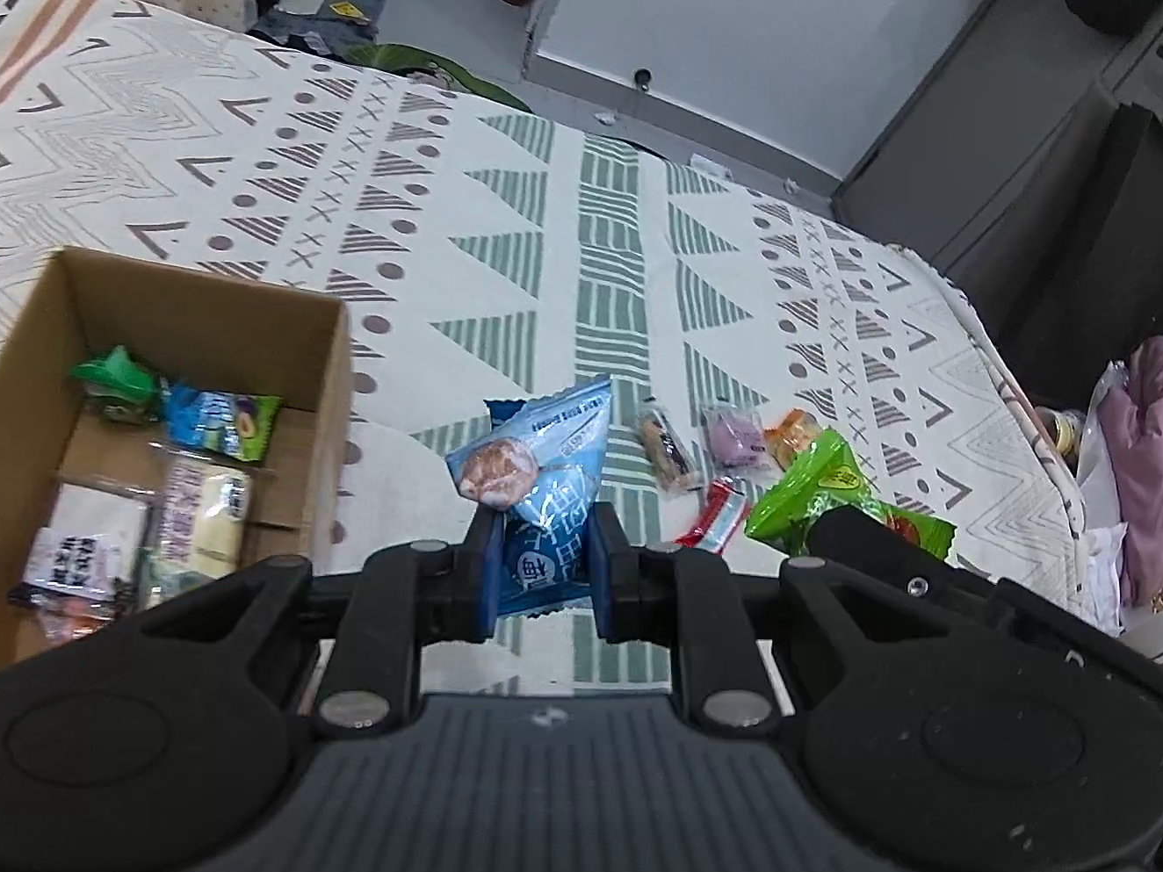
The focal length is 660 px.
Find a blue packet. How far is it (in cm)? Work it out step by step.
Location: (536, 466)
Opposite edges: (524, 403), (570, 602)
Span in pixels = sqrt((570 - 524)**2 + (602 - 403)**2) = 204 px
True span ~ 4.7 cm
Depth = focal length * true span / span in pixels = 660 * 4.7 / 204 = 15.2 cm
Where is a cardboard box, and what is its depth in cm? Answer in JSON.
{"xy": [213, 332], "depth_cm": 28.3}
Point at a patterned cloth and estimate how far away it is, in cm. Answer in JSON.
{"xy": [502, 252], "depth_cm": 47.9}
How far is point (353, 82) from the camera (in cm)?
53.9
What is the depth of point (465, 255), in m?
0.464
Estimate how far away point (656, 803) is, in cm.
4.7
